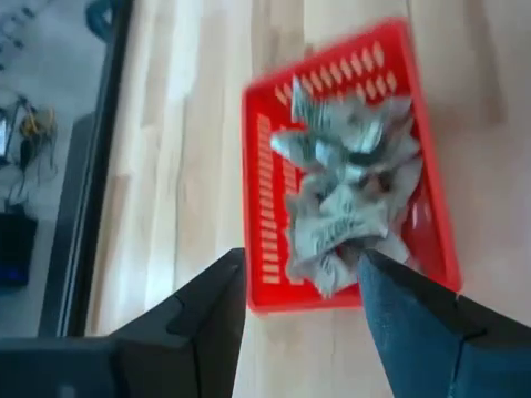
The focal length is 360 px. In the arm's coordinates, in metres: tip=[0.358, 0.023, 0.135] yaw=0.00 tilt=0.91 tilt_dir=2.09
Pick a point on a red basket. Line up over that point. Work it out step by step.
Red basket: pixel (368, 65)
Going straight down, the gripper lands at: (408, 307)
Offset right in the picture ≈ 0.008 m (measured parallel to the ground, though from here the point appears left of the landing spot)
Offset up in the picture ≈ 0.141 m
Picture right, in the arm's axes = (cos(yaw), sin(yaw)) = (cos(0.00), sin(0.00)) = (1.000, 0.000)
Picture up, in the arm's axes = (-sin(yaw), cos(yaw)) = (0.000, 1.000)
Move = offset right × picture right + offset up × picture up = 0.008 × (1.000, 0.000) + 0.141 × (0.000, 1.000) = (0.008, 0.141) m
New position = tip + move = (0.358, 0.023) + (0.008, 0.141) = (0.366, 0.164) m
Distance to move = √(0.008² + 0.141²) = 0.141 m
Lined up already (within 0.02 m)? 0.141 ≥ 0.02, so no
